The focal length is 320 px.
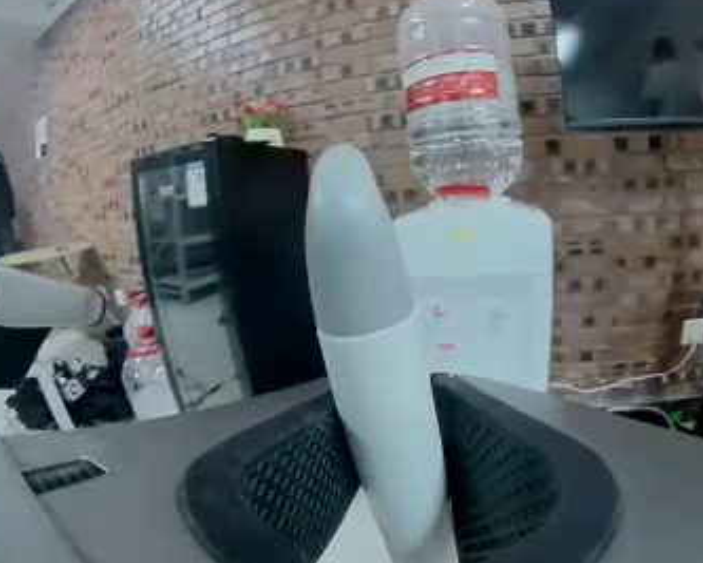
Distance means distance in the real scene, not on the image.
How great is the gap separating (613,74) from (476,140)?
0.289 m

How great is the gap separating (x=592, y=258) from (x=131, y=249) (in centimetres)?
212.6

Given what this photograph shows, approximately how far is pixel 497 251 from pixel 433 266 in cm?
12.0

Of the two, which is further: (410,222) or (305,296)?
(305,296)

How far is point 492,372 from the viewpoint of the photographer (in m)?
0.614

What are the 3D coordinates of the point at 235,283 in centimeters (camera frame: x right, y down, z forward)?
(-28.7, 1.1, 79.6)

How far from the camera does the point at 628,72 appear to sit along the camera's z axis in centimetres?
34.6

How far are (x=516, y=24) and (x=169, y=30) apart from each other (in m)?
1.536

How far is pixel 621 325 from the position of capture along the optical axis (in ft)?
2.729

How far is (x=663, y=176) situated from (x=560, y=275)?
0.451 metres

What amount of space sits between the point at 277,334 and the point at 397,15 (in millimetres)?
1064

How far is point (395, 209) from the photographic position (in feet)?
3.279

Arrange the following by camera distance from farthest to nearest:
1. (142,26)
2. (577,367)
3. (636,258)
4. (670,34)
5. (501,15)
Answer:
1. (142,26)
2. (577,367)
3. (636,258)
4. (501,15)
5. (670,34)

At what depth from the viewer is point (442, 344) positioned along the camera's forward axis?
0.635 metres

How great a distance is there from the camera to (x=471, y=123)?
51.5 centimetres

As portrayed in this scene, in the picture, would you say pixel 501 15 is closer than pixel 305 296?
Yes

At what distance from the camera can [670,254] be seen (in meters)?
0.698

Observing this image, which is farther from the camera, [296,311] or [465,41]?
[296,311]

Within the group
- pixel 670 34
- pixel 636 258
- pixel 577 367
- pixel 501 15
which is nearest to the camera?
pixel 670 34

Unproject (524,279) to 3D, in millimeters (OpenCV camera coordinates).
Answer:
(307, 7, 523)

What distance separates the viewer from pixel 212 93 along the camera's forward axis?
1.148m

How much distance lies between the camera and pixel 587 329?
88.1cm

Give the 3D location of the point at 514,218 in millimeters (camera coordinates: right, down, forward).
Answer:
(290, -106, 515)
